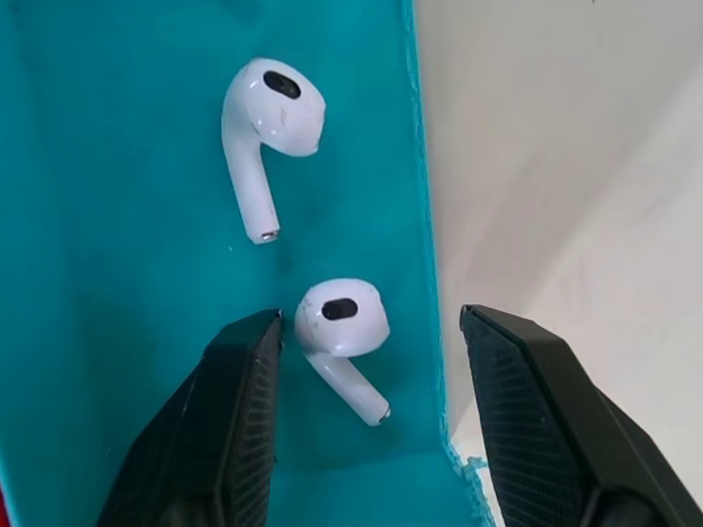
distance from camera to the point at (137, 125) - 10.0 centimeters.
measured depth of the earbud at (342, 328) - 9.8 centimeters.
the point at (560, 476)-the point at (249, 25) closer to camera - The point at (560, 476).
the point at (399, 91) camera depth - 10.6 centimeters.
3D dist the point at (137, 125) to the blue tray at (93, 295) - 3.5 centimeters.
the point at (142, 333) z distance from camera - 10.5 centimeters.
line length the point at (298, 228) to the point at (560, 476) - 6.6 centimeters.
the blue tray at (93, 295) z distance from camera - 10.3 centimeters.
